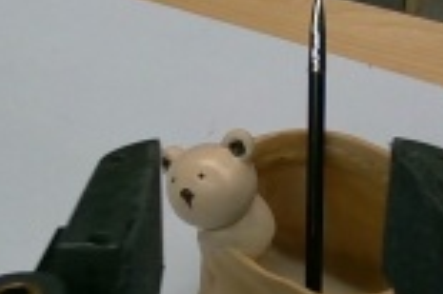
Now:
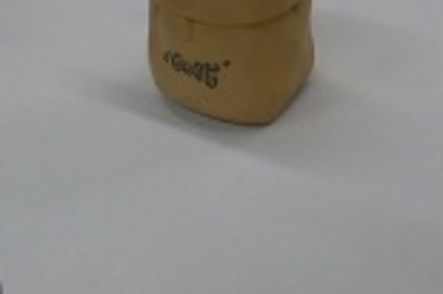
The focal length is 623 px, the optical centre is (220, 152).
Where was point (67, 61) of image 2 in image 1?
hidden
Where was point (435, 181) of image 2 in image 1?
out of view
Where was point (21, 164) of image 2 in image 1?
out of view
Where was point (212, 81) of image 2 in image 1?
out of view
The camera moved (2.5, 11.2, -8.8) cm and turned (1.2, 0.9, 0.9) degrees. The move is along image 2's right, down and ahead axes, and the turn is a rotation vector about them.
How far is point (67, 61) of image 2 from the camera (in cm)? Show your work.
In image 1: hidden, so can't triangulate
Depth by eye: about 37.0 cm
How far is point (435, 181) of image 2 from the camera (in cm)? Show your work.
In image 1: out of view, so can't triangulate
Depth by eye: about 26.8 cm
